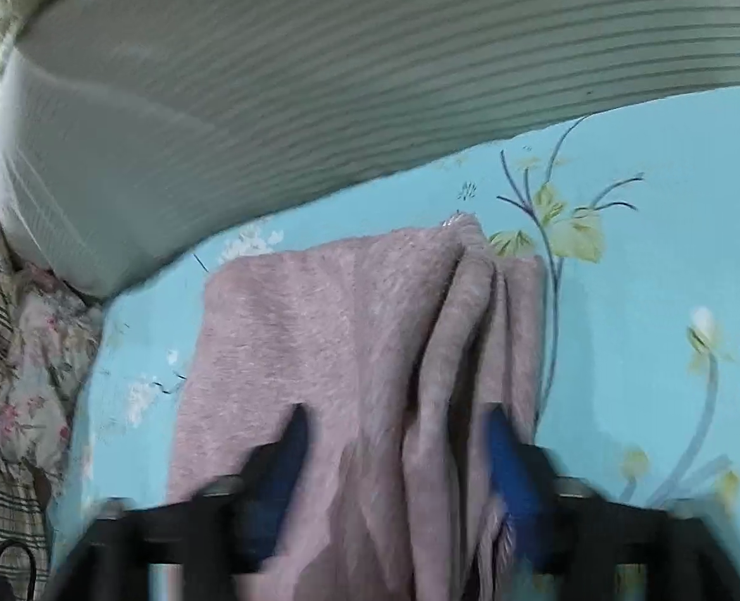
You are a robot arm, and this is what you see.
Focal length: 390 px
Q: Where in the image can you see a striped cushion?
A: <338, 53>
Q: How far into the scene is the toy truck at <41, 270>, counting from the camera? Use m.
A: Not visible
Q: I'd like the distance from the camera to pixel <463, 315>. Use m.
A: 0.13 metres
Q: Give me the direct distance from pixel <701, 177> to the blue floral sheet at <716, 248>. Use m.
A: 0.04 metres
